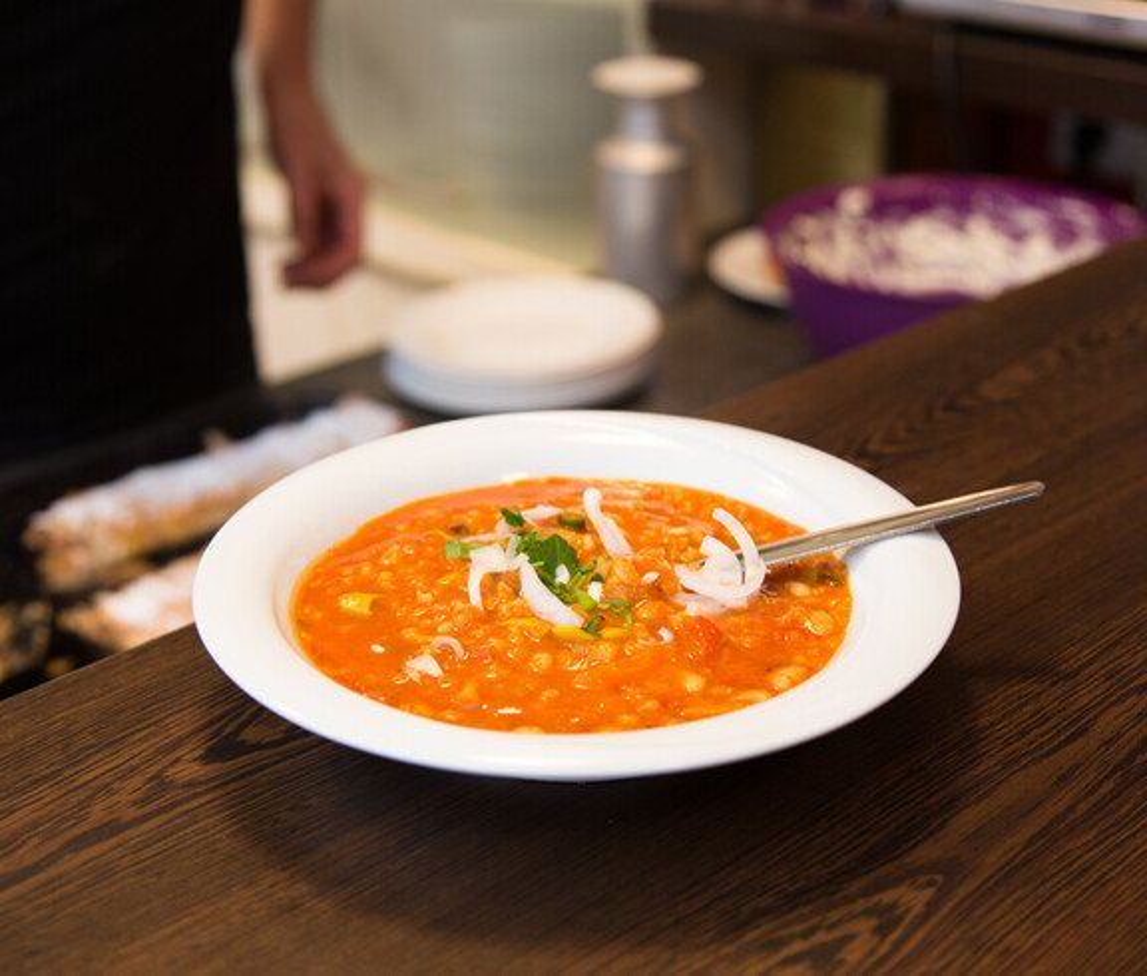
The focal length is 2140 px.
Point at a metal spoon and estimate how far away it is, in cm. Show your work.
Pixel: (895, 522)
Edge pixels: (761, 556), (1042, 487)
Apparent size = √((1042 − 761)² + (556 − 487)²) = 289 px
True size ≈ 9.5 cm
Distance from the camera = focal length × true size / apparent size = 2140 × 9.5 / 289 = 70.3 cm
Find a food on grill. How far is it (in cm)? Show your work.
Pixel: (184, 498)
Edge pixels: (36, 562), (387, 407)
Apparent size = √((387 − 36)² + (562 − 407)²) = 384 px
True size ≈ 20.3 cm
Distance from the camera = focal length × true size / apparent size = 2140 × 20.3 / 384 = 113.1 cm
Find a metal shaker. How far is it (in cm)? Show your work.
Pixel: (648, 178)
Edge pixels: (644, 56), (654, 299)
Apparent size = √((654 − 644)² + (299 − 56)²) = 243 px
True size ≈ 17.5 cm
Distance from the camera = focal length × true size / apparent size = 2140 × 17.5 / 243 = 154.1 cm
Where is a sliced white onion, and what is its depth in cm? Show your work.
Pixel: (725, 568)
Edge pixels: (711, 600), (741, 524)
Apparent size = √((741 − 711)² + (600 − 524)²) = 82 px
True size ≈ 2.6 cm
Distance from the camera = focal length × true size / apparent size = 2140 × 2.6 / 82 = 67.9 cm
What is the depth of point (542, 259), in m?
2.146
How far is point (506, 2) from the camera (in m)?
1.980
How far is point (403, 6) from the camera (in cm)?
211.0
